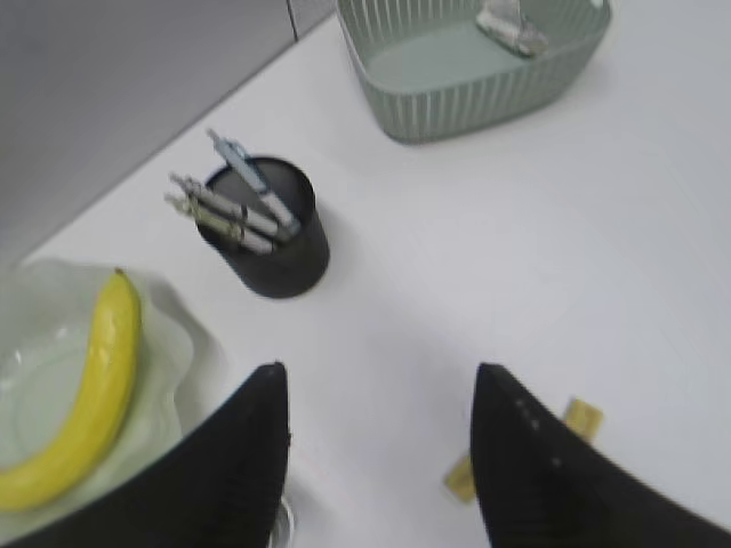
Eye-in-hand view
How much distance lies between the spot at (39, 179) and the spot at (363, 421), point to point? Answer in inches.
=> The distance is about 12.5 in.
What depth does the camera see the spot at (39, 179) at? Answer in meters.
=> 0.451 m, roughly.
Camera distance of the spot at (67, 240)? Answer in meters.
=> Depth: 0.491 m.
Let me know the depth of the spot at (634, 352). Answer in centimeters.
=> About 42.0 cm.
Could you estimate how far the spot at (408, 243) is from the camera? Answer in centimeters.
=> The camera is 46.7 cm from the spot at (408, 243).
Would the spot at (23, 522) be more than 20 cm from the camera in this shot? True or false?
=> true
